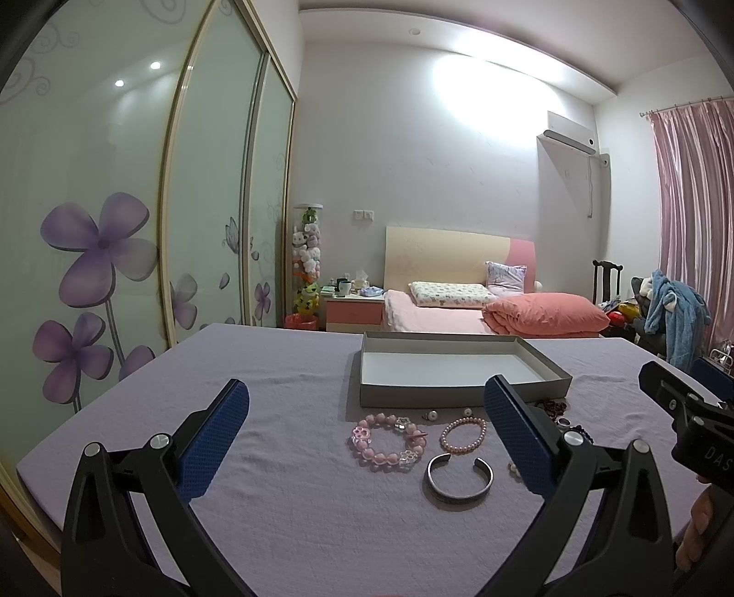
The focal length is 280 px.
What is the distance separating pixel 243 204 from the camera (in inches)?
58.03

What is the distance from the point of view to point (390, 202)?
2.327 m

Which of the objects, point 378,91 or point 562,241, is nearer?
point 378,91

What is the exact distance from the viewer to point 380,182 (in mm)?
2292

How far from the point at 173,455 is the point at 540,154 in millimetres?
3211

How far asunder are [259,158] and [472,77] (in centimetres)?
225.0

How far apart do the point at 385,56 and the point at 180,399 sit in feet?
10.045

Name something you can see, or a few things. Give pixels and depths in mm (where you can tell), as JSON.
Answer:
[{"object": "grey tray", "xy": [459, 395], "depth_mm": 332}, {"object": "chunky pink flower bracelet", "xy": [389, 441]}]

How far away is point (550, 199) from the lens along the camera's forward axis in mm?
2310

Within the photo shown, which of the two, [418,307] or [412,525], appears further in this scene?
[418,307]

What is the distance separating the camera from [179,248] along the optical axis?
91.1 cm

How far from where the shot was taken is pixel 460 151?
223.0 centimetres

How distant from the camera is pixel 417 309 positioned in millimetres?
1919

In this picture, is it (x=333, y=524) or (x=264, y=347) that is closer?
(x=333, y=524)

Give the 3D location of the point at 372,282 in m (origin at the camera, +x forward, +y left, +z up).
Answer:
(2.457, -0.058, 0.141)

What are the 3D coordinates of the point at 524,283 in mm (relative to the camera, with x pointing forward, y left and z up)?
(2362, -1481, 144)

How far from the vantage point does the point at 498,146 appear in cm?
221.3

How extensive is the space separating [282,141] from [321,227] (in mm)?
819
